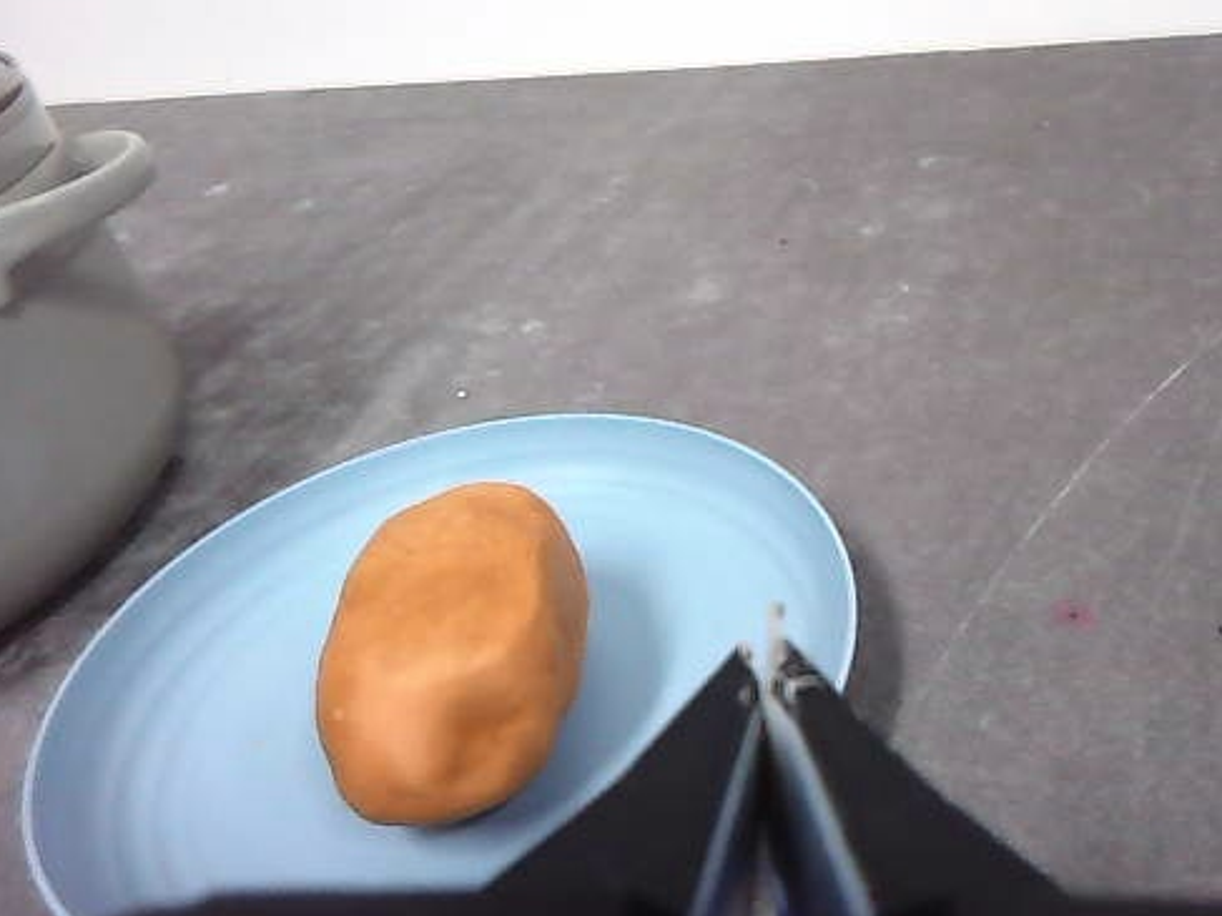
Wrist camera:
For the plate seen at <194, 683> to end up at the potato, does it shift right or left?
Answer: right
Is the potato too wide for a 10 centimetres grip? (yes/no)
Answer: No.
